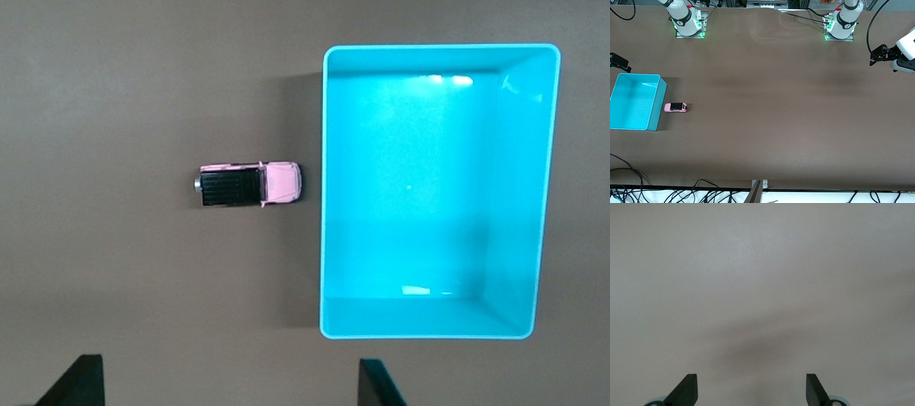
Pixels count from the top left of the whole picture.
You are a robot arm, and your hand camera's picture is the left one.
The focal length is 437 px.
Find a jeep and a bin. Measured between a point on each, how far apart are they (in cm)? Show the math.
Jeep: at (249, 186), depth ~ 53.0 cm
Bin: at (436, 318), depth ~ 53.3 cm
Difference in the image plane ~ 28.1 cm
Depth difference = 53.3 - 53.0 = 0.3 cm
Straight-line distance = sqrt(difference in the image plane**2 + depth difference**2) = sqrt(28.1**2 + 0.3**2) = 28.1 cm
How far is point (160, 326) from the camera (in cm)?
60.8
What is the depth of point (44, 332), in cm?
61.5
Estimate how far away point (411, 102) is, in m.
0.545
